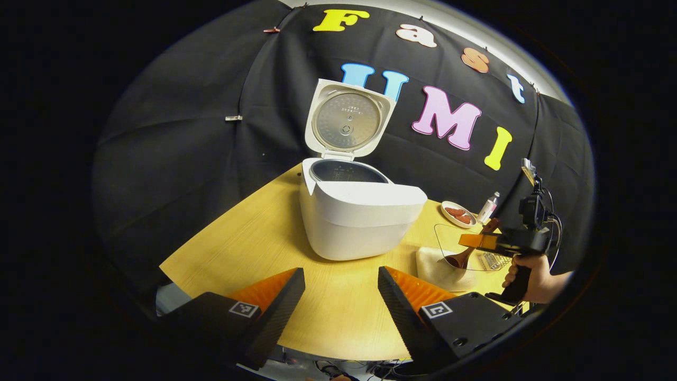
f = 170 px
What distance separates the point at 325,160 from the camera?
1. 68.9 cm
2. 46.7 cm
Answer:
2.
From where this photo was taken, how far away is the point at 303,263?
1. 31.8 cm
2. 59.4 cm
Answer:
1.
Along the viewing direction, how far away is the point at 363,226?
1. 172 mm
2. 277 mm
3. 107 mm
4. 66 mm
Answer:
2.
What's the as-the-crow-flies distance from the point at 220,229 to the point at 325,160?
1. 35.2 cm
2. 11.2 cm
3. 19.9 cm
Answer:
1.
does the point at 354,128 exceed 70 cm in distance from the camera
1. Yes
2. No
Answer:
2.
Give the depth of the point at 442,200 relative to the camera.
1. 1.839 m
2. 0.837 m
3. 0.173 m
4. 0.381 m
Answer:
2.
